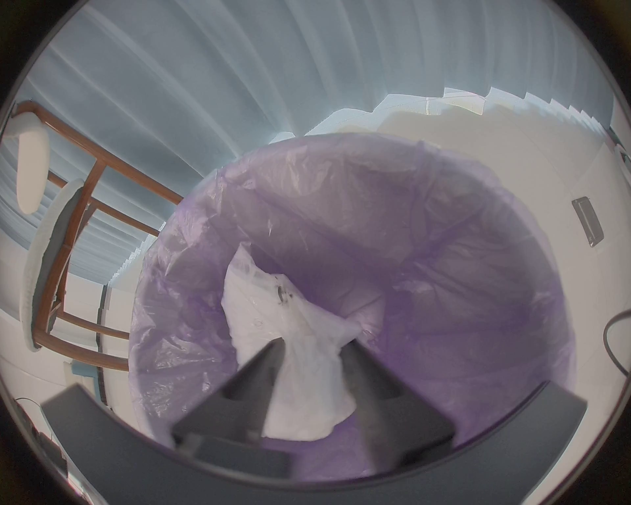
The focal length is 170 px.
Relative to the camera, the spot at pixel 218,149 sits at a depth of 50.2 centimeters.
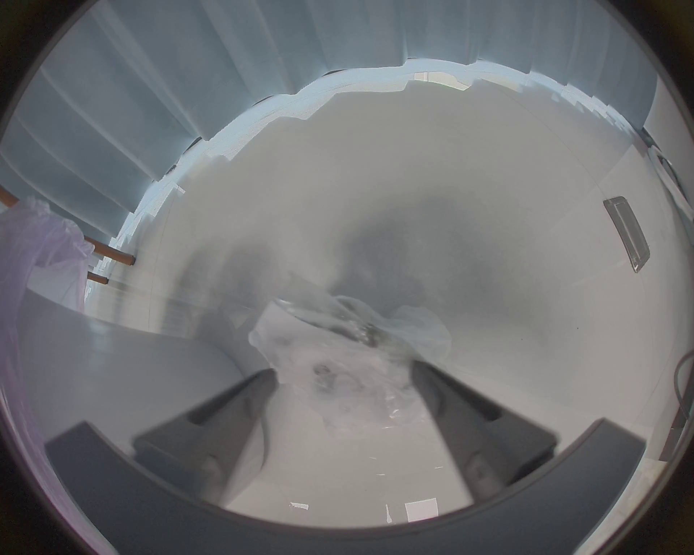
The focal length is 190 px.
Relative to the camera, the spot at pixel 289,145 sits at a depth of 26.0 centimeters.
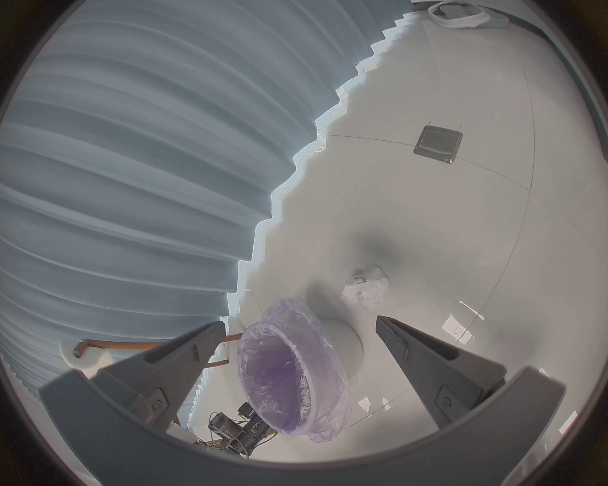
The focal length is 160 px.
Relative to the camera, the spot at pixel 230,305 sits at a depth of 84.3 centimeters.
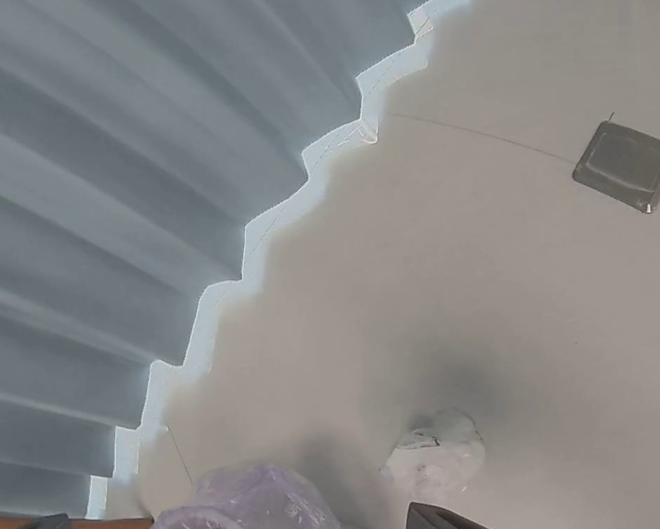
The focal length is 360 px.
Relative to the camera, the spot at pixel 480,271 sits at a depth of 48.3 centimeters.
